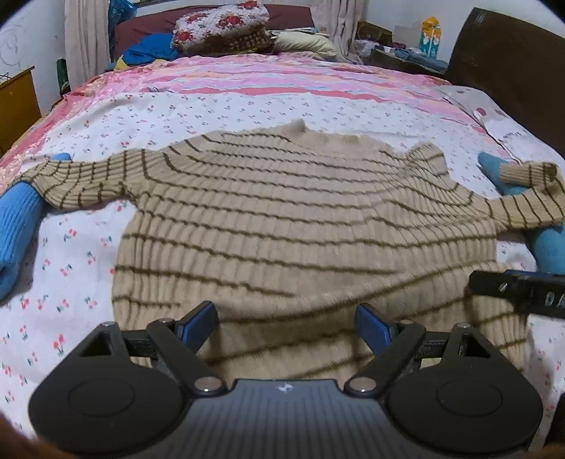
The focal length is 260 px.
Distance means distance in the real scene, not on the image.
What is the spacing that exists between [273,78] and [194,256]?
599mm

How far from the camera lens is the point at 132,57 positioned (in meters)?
1.19

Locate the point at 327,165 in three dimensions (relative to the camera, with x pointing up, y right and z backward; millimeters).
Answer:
(98, 51, -309)

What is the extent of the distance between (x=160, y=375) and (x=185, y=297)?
117mm

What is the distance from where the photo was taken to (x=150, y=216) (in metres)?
0.20

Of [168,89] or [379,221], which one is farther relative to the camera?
[168,89]

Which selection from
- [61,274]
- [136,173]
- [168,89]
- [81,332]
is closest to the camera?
[81,332]

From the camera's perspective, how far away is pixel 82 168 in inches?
9.84

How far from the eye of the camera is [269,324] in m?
0.15

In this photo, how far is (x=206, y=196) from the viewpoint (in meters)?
0.24

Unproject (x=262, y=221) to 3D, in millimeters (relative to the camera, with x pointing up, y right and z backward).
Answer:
(21, -20, -230)

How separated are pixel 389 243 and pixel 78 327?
0.890ft

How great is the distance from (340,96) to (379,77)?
39.8 centimetres

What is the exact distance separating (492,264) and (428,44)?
1.92m

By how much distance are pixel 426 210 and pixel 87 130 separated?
23.55 inches

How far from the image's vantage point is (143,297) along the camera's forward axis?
171 mm

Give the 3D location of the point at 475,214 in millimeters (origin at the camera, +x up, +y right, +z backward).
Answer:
(38, 229, -256)

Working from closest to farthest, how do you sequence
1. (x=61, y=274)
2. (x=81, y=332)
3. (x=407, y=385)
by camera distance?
(x=407, y=385) → (x=81, y=332) → (x=61, y=274)

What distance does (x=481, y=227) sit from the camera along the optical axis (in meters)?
0.22

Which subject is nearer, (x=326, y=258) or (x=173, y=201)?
(x=326, y=258)

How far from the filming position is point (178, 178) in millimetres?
255

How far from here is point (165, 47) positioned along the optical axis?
1.22m

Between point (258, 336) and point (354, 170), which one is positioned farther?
point (354, 170)
